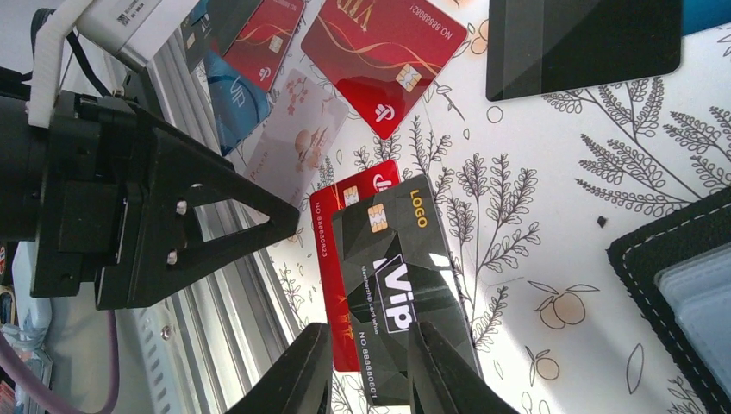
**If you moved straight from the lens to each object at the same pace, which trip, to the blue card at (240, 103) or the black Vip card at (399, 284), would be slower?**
The blue card.

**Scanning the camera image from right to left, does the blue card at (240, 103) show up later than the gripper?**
Yes.

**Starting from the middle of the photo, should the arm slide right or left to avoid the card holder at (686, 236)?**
Left.

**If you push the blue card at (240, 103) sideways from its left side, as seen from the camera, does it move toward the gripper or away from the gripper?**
Toward the gripper.

